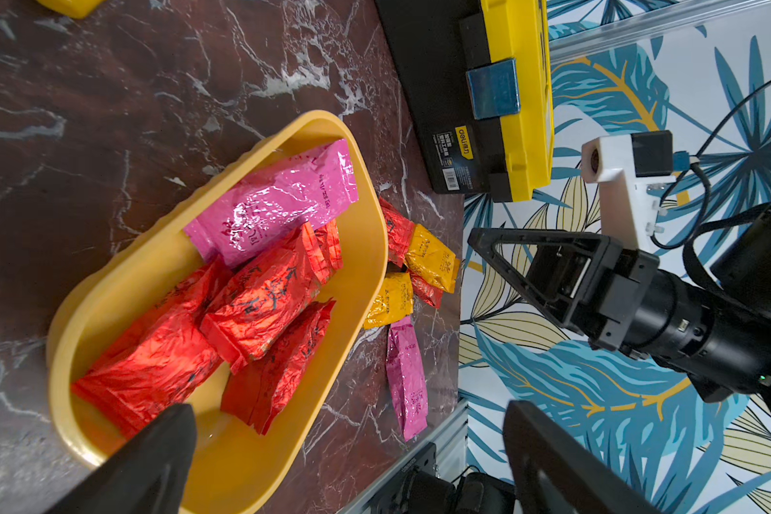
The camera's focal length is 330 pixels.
If the camera wanted to lean toward the red tea bag seen at (263,385), which way would it lean, right or left? -> Left.
Say someone nudges the red tea bag seen at (263,385) straight away from the middle of the picture. Would it slide right or left? -> Left.
